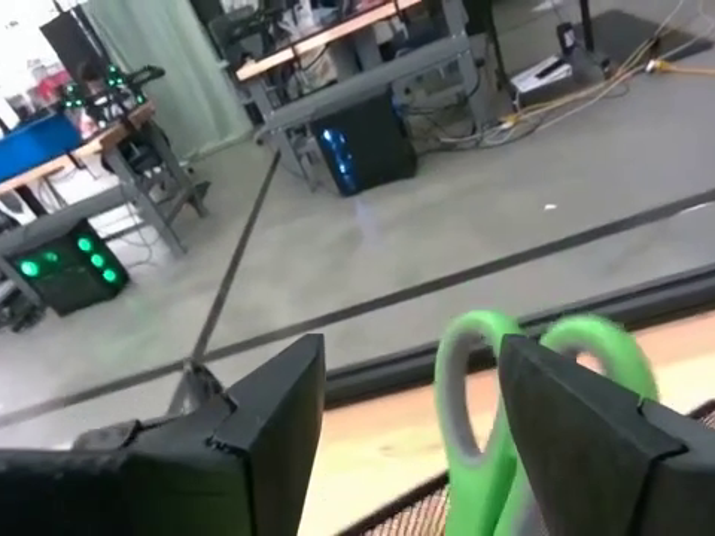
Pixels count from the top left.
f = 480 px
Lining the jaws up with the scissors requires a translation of 28mm right and 48mm down.
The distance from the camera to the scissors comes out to 134mm.
